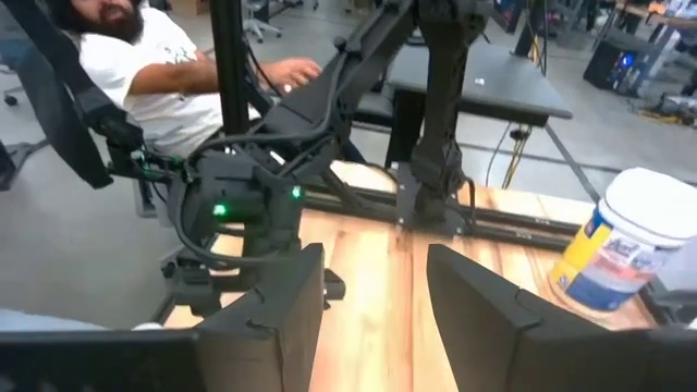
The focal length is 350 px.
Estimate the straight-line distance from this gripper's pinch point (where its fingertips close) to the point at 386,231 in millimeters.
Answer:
555

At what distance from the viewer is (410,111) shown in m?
0.906

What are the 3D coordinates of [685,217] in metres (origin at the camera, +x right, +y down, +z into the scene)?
(0.420, 0.024, 0.431)

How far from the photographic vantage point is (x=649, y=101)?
399.8 centimetres

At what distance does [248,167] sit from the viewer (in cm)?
31.5

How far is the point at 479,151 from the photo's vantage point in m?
2.808

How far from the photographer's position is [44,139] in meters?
2.282

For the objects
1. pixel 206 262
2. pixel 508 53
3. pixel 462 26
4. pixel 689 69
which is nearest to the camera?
pixel 206 262

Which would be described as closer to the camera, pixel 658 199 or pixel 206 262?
pixel 206 262

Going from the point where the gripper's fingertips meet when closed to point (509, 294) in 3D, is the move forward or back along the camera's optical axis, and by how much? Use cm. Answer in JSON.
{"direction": "back", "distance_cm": 3.8}

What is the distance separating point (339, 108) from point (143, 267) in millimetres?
1581

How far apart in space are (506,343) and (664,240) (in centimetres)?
53.0

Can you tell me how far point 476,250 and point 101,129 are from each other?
2.311 feet

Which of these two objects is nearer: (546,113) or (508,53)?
(546,113)

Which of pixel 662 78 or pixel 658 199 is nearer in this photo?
pixel 658 199

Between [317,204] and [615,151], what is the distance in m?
3.352

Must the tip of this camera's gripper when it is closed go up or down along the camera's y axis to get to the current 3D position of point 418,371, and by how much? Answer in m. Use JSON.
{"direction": "down", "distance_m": 0.206}

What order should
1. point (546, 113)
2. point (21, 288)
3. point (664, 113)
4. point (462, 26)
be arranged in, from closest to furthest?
1. point (462, 26)
2. point (546, 113)
3. point (21, 288)
4. point (664, 113)

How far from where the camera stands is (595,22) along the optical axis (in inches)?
206.53

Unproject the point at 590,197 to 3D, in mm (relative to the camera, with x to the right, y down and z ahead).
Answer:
(1709, -1, 2434)

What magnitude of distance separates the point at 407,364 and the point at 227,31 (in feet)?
1.716

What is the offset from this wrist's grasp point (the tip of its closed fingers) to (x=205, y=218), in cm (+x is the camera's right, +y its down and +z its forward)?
(-12.9, -0.1, 18.8)

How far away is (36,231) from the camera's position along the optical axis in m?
1.678

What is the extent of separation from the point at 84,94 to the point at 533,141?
3.222 metres

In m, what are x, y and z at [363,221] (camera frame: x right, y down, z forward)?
(0.033, 0.046, 0.674)

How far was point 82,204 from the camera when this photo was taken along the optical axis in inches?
73.01

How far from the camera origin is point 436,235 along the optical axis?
0.660 m
